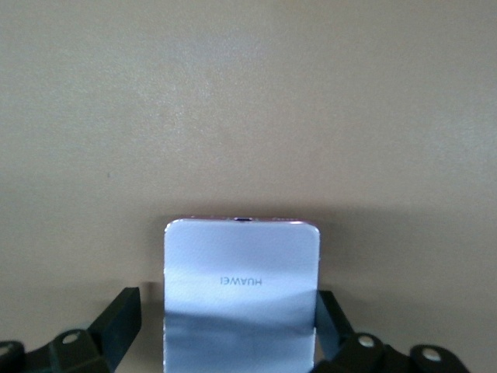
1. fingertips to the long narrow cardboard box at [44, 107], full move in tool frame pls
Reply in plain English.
I can't find the long narrow cardboard box in this picture.
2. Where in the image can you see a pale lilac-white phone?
[241, 295]
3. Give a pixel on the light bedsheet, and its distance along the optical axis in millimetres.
The camera can't see the light bedsheet from here.
